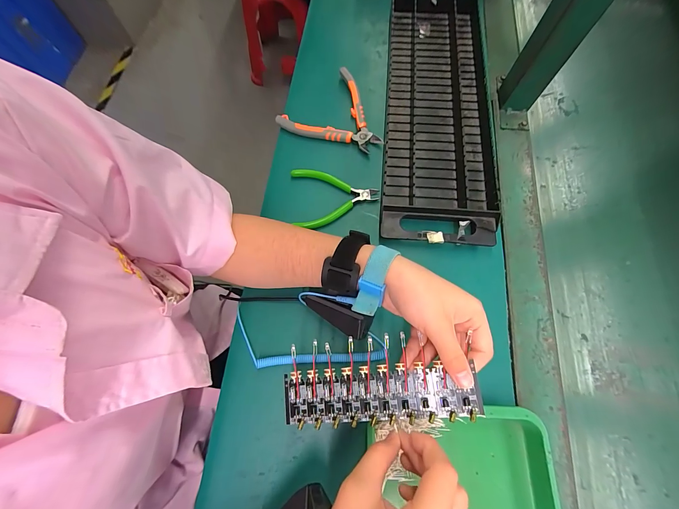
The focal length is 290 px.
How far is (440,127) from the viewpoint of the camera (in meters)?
0.406

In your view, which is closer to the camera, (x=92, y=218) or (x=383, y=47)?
(x=92, y=218)

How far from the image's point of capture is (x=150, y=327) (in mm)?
220

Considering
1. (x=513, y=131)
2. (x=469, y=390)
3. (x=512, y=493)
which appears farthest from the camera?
(x=513, y=131)

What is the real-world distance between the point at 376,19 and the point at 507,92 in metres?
0.265

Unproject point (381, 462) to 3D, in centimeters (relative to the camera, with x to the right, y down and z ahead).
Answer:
(3.0, 14.5, 20.0)

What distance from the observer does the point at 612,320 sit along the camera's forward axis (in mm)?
329

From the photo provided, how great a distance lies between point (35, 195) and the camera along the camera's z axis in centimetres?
15.9

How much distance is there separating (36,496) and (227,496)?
174 mm

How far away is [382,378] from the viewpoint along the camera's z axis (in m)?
0.246

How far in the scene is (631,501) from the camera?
0.273m

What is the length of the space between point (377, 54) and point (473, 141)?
0.705 ft

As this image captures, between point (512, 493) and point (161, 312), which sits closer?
point (161, 312)

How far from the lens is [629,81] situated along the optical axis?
0.470 metres

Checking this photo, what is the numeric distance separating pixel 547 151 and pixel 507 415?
1.132 feet

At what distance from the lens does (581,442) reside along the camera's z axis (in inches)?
11.46

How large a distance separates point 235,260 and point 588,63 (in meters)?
0.609

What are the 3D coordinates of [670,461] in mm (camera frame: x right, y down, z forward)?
(331, 207, 287)

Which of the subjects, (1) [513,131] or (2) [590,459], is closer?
(2) [590,459]

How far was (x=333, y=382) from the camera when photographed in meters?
0.252

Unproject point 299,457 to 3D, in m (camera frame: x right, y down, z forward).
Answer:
(-0.039, 0.202, 0.285)

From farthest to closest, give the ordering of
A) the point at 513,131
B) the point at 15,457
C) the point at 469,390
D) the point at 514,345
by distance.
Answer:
the point at 513,131, the point at 514,345, the point at 469,390, the point at 15,457

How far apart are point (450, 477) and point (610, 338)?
0.286 metres
